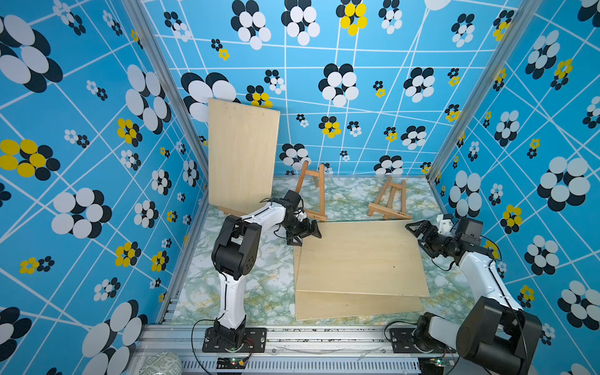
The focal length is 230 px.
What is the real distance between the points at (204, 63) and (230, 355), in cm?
100.8
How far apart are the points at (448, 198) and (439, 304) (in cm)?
52.8
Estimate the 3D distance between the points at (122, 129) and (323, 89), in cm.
69.9
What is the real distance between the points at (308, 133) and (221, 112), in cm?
38.7
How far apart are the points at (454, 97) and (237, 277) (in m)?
1.042
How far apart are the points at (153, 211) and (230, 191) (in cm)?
28.8
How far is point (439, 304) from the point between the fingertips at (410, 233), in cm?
26.9
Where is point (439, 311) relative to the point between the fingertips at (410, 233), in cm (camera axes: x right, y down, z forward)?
8.2, 26.9, -4.3
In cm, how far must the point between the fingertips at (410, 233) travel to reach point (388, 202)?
28.9
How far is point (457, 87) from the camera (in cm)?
90.6
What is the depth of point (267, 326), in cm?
79.4
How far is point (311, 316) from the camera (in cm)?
79.8
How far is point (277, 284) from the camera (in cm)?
87.3
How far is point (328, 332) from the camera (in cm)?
78.5
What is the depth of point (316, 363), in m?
0.718
